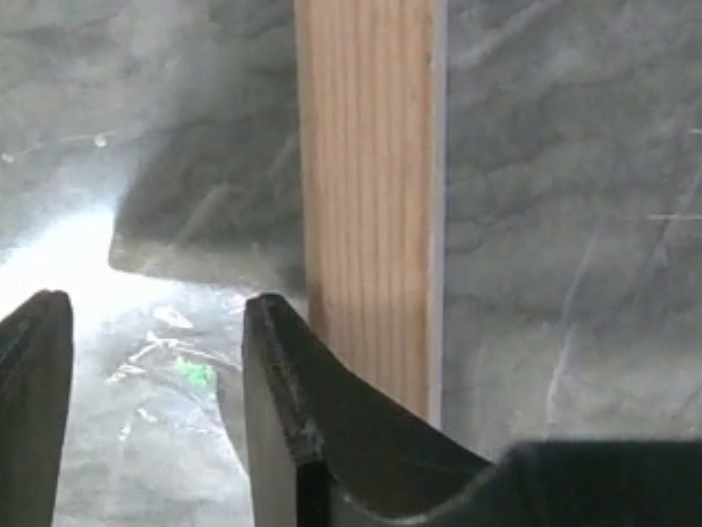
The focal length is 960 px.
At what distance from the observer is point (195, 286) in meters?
0.162

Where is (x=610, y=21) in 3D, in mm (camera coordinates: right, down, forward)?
(34, -33, 134)

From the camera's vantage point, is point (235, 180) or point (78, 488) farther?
point (78, 488)

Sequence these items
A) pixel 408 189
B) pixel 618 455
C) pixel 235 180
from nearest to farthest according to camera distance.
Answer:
pixel 618 455, pixel 408 189, pixel 235 180

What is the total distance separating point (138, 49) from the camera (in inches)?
5.73

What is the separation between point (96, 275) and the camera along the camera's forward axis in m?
0.164

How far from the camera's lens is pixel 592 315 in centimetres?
15.4

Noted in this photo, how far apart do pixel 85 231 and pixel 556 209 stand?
0.077 metres

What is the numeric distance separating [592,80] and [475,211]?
0.025 meters

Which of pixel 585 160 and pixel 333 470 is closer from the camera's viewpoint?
pixel 333 470

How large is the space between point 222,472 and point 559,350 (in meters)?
0.065

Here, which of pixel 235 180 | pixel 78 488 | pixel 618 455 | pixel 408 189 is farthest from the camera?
pixel 78 488

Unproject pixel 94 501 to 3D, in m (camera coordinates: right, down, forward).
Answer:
(-0.051, 0.047, 0.187)

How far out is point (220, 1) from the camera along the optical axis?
5.52 inches

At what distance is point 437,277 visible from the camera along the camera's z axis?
0.147m

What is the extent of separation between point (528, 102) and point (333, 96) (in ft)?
0.101

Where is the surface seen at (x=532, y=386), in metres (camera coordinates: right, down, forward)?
(0.028, 0.019, 0.161)

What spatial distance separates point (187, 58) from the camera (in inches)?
5.71

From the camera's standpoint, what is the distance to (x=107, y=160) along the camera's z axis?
15.5cm

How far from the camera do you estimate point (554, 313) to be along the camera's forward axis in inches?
6.09

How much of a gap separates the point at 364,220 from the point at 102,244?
53mm

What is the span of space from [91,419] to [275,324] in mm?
70
